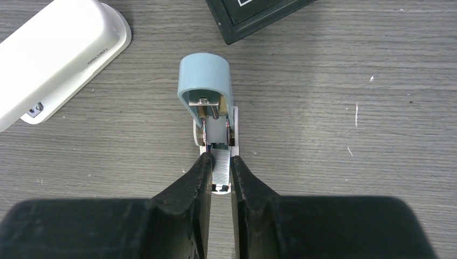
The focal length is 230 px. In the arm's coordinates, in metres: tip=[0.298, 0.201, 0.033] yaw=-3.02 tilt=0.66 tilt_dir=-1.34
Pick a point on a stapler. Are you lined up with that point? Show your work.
Stapler: at (71, 39)
Going straight down, the gripper lands at: (221, 158)
Gap right in the picture ≈ -0.076 m
Gap up in the picture ≈ 0.072 m
Picture right, in the arm's axes = (cos(yaw), sin(yaw)) = (cos(-3.02), sin(-3.02)) = (-0.993, -0.121)
Picture up, in the arm's axes = (-sin(yaw), cos(yaw)) = (0.121, -0.993)
Move = gap right · picture right + gap up · picture up = -0.076 · (-0.993, -0.121) + 0.072 · (0.121, -0.993) = (0.084, -0.062) m
Target = tip + move = (0.298, 0.201) + (0.084, -0.062) = (0.382, 0.139) m
Length of the move = √(0.084² + (-0.062)²) = 0.104 m
Lined up (within 0.02 m)? 0.104 ≥ 0.02, so no
